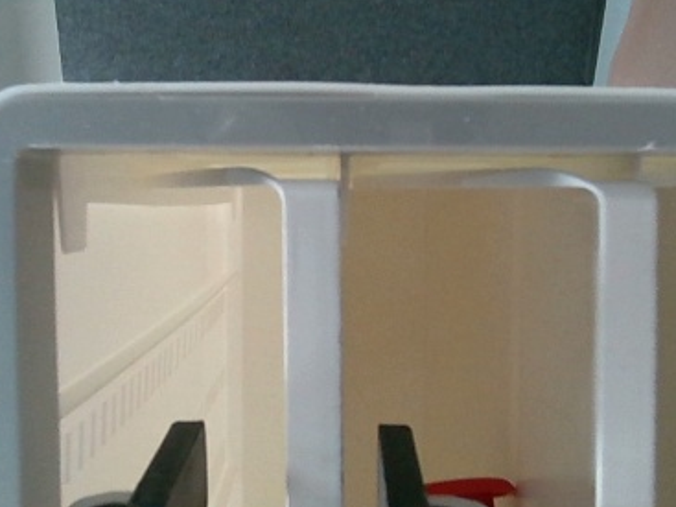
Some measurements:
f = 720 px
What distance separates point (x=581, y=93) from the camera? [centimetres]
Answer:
14.1 centimetres
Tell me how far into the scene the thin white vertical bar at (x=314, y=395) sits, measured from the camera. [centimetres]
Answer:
14.6 centimetres
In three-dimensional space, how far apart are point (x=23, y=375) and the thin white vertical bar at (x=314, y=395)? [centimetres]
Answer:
6.0 centimetres
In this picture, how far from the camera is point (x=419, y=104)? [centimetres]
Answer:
13.9 centimetres
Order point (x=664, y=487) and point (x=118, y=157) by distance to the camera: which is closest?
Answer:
Point (x=118, y=157)
